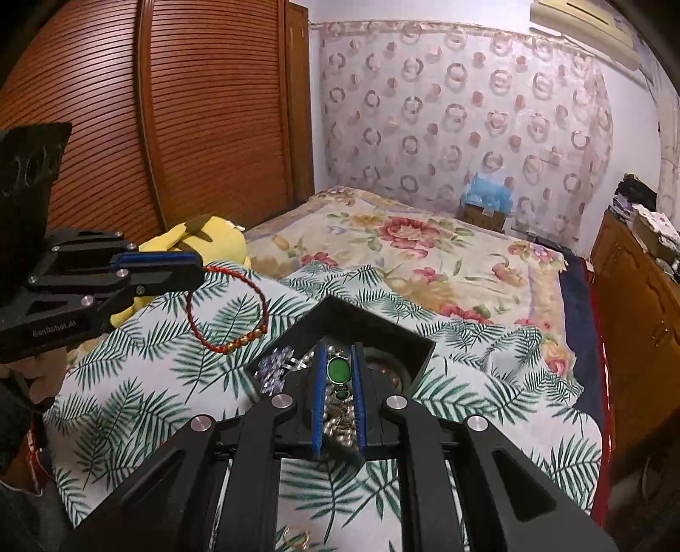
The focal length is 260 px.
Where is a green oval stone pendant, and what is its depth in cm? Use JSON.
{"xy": [338, 370], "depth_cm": 12.3}
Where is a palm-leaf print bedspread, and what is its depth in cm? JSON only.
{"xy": [140, 404], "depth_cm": 22.6}
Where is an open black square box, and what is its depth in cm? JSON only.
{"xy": [419, 346], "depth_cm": 24.0}
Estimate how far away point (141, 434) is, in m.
0.196
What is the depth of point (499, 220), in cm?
149.3
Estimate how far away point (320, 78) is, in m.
1.703
